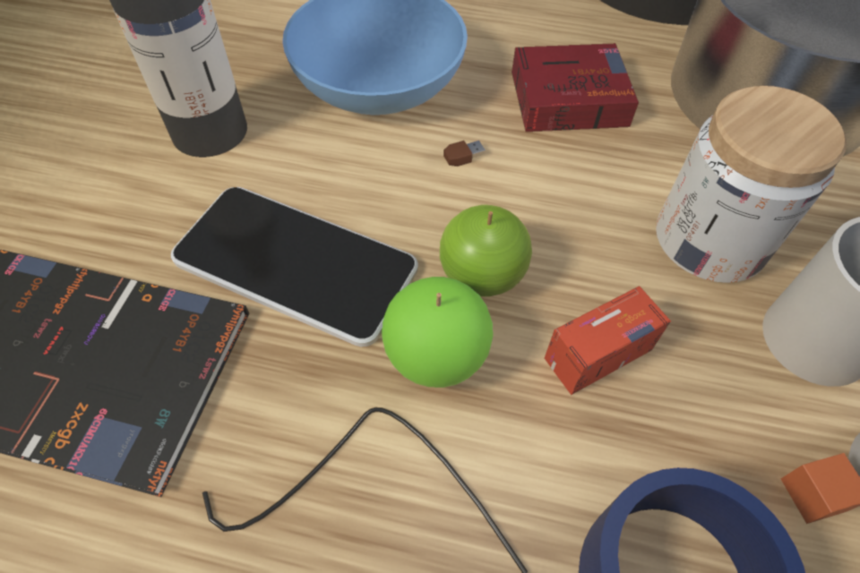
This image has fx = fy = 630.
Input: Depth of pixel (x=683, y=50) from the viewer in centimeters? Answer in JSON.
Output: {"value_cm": 51.4}
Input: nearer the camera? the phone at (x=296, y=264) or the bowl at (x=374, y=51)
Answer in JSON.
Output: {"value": "phone"}
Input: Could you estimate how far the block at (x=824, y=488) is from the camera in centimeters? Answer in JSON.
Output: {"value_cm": 32.7}
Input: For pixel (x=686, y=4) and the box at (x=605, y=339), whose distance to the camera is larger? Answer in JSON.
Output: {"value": "pixel (x=686, y=4)"}
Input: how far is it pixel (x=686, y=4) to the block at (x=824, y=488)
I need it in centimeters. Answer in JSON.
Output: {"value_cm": 43.8}
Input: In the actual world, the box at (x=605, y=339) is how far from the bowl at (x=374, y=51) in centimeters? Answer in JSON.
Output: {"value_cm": 34.2}
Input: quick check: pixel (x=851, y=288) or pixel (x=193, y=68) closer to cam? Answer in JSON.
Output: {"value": "pixel (x=851, y=288)"}
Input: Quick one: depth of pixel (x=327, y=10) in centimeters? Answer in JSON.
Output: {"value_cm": 53.8}
